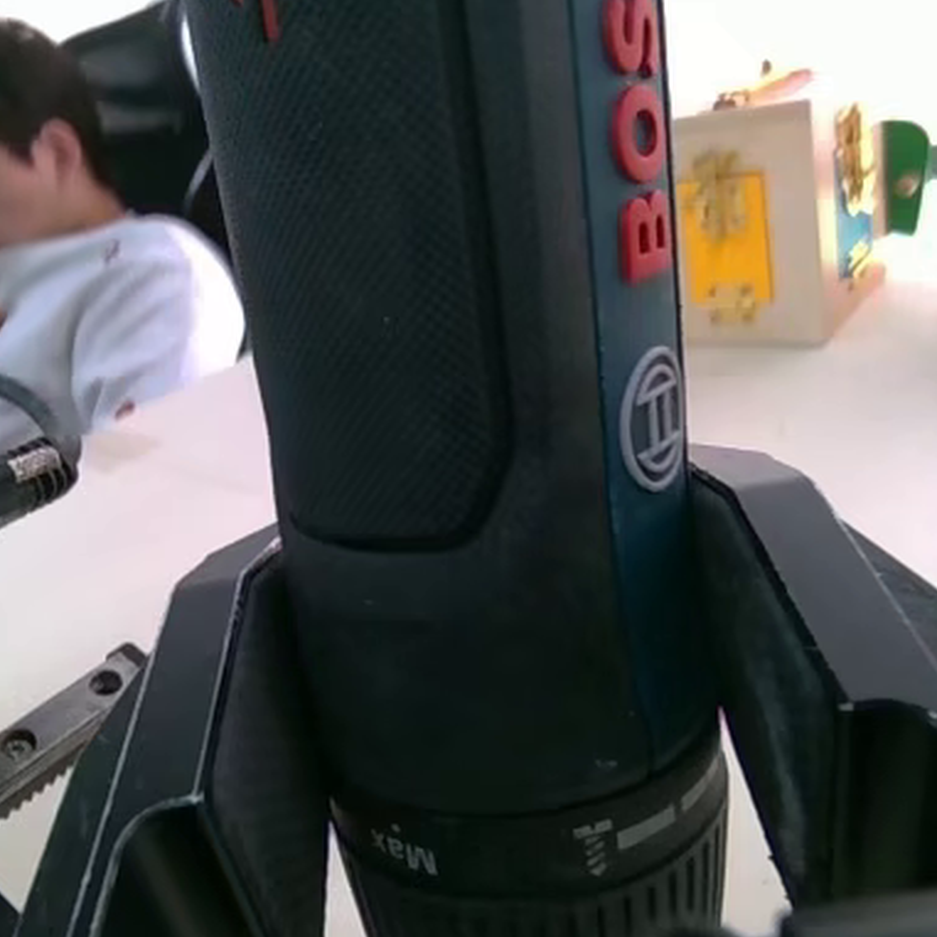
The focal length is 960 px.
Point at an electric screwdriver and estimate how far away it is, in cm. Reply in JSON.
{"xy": [431, 77], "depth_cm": 6.1}
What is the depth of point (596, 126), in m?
0.07
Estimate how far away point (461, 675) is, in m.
0.07
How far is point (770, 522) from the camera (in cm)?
7.3
